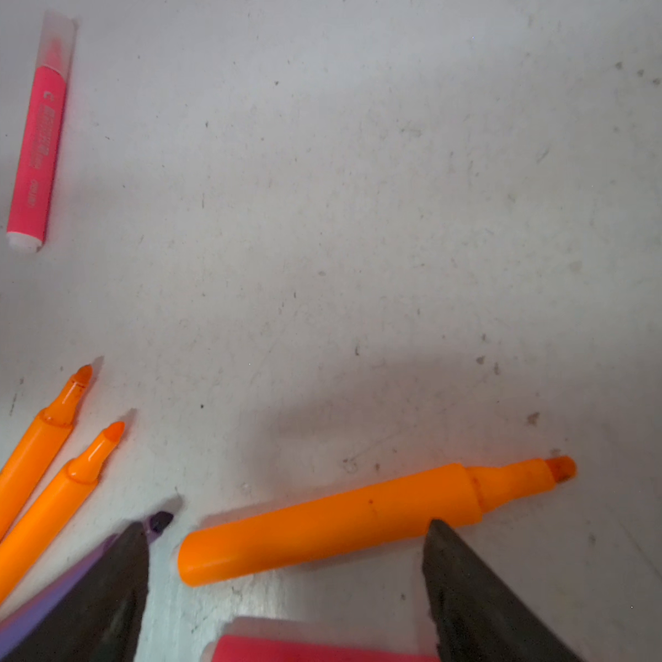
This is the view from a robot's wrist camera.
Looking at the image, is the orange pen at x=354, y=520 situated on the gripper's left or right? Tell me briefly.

Should be right.

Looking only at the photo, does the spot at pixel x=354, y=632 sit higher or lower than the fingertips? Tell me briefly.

The spot at pixel x=354, y=632 is lower in the photo.

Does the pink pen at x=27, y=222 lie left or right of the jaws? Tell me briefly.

Looks like left.

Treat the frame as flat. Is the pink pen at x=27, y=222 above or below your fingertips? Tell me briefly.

In the frame, the pink pen at x=27, y=222 is above the fingertips.

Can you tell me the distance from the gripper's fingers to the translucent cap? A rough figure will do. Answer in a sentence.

It measures 0.29 meters.

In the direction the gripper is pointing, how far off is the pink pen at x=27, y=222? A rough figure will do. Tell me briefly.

Around 0.13 meters to go.

